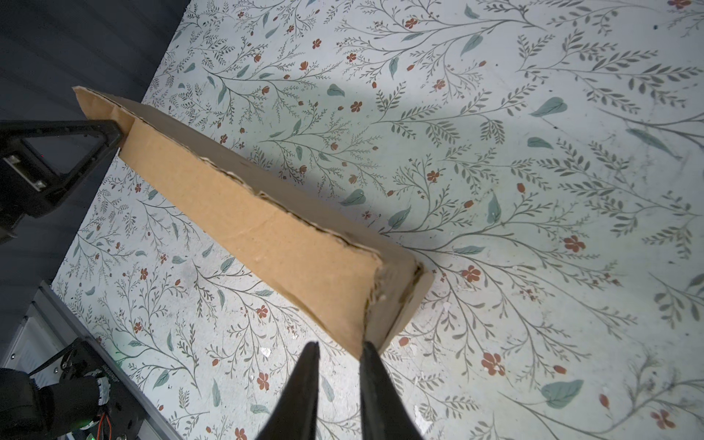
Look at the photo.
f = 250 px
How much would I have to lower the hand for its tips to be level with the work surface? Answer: 18.7 cm.
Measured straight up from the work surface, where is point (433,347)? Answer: 0.0 cm.
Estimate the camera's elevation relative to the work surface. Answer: 28.5 cm.
